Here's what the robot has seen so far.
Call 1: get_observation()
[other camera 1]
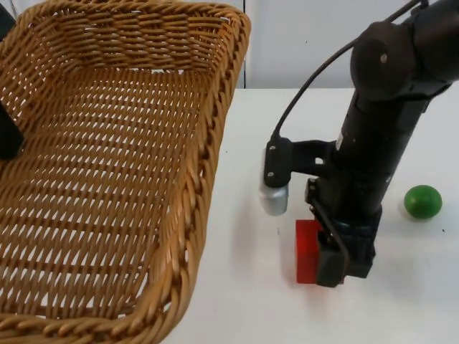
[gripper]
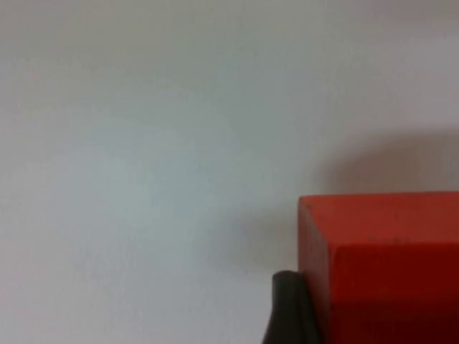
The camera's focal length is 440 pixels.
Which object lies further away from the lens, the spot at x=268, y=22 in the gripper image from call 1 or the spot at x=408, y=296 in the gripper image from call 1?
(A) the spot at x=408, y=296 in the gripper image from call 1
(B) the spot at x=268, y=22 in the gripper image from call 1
(B) the spot at x=268, y=22 in the gripper image from call 1
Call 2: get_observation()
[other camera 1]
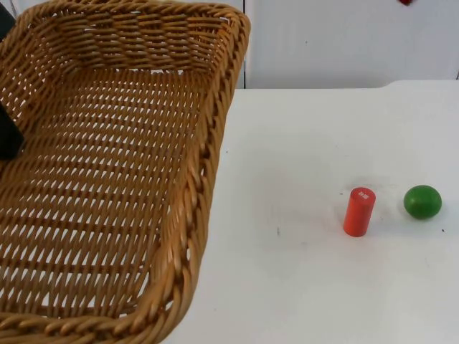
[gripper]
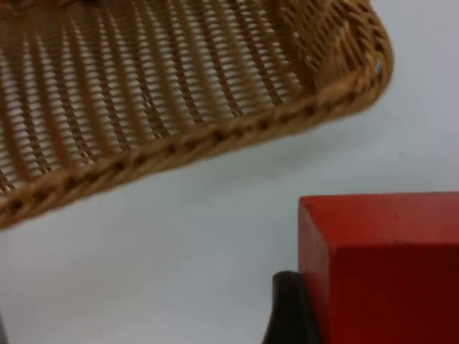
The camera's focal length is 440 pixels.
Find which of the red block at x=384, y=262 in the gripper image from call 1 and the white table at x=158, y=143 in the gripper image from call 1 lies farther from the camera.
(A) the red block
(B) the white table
(B) the white table
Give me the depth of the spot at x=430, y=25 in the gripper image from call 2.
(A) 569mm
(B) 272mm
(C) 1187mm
(A) 569mm
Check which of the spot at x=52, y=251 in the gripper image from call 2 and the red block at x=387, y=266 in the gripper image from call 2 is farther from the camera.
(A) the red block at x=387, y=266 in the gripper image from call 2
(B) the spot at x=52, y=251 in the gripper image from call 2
(B) the spot at x=52, y=251 in the gripper image from call 2
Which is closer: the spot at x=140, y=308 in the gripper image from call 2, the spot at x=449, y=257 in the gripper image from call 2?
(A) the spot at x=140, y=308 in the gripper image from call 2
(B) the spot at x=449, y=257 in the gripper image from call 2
(B) the spot at x=449, y=257 in the gripper image from call 2
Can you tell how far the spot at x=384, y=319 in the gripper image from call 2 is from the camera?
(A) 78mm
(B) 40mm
(A) 78mm
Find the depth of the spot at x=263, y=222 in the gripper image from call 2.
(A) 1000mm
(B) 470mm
(B) 470mm
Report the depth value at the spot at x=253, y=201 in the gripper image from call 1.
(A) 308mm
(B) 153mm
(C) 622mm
(B) 153mm
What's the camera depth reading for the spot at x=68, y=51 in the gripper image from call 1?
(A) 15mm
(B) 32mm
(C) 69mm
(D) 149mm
(D) 149mm
